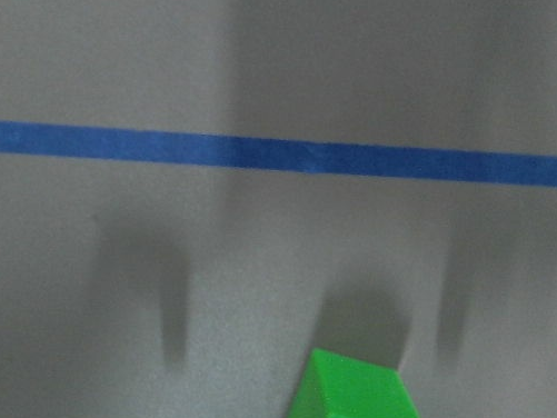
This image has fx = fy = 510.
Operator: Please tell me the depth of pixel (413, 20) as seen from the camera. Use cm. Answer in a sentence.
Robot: The estimated depth of pixel (413, 20) from the camera is 15 cm.
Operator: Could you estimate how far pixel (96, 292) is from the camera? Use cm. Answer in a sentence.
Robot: In camera coordinates, pixel (96, 292) has a depth of 17 cm.
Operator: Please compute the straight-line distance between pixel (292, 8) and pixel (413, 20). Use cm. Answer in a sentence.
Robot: The distance separating pixel (292, 8) and pixel (413, 20) is roughly 4 cm.
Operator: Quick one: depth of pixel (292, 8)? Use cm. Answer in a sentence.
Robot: Pixel (292, 8) appears at a camera distance of 15 cm.
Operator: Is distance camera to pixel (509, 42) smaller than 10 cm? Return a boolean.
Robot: false
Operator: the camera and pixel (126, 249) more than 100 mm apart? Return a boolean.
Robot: true
